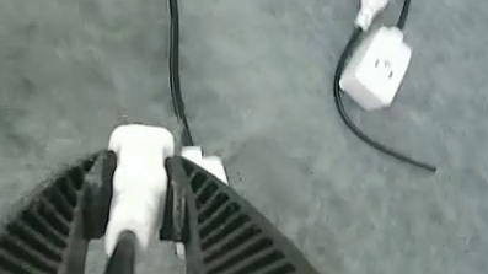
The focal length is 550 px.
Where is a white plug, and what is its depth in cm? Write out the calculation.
Position in the image: (376, 70)
Edge pixels: (353, 54), (402, 79)
Span in the image = sqrt((402 - 353)^2 + (79 - 54)^2) = 55 px
Real span: about 3.4 cm
Distance from the camera = focal length * real span / span in the image = 550 * 3.4 / 55 = 34.0 cm
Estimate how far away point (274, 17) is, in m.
0.363
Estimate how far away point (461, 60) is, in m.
0.402
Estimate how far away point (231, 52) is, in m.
0.345
